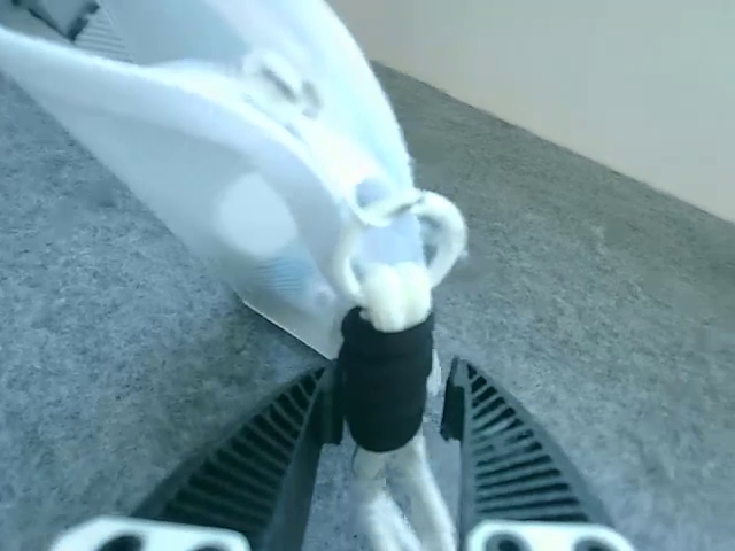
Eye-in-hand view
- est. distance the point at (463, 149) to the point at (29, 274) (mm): 322
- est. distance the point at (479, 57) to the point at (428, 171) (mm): 156
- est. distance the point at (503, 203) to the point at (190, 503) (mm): 342
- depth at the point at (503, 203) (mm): 387
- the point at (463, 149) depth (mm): 439
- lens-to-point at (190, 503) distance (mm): 81
